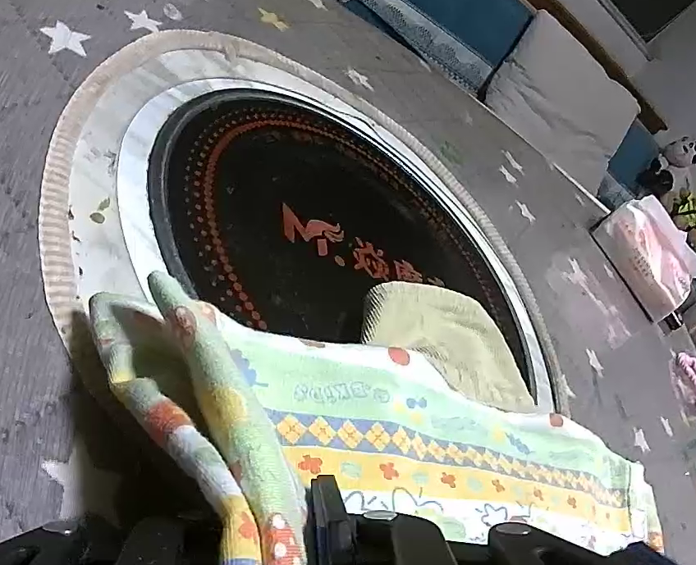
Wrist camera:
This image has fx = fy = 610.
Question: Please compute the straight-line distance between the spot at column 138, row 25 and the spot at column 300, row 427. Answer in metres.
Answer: About 0.234 m.

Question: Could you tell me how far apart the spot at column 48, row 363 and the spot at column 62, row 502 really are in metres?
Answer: About 0.040 m.

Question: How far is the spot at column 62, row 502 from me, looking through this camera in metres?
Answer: About 0.134 m.

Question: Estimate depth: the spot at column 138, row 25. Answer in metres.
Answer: About 0.290 m.

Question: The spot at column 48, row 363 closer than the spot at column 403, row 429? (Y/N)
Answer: Y.

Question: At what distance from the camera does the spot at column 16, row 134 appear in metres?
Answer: About 0.193 m.

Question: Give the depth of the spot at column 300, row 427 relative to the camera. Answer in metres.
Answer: About 0.176 m.

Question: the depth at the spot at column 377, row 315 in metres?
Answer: About 0.260 m.

